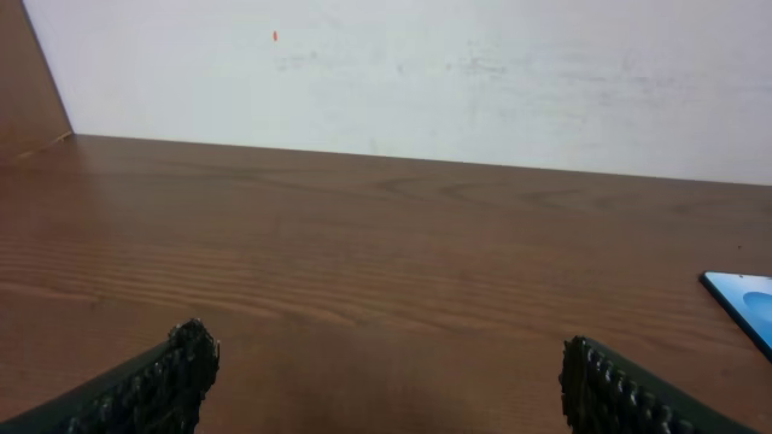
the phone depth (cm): 36.8
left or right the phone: right
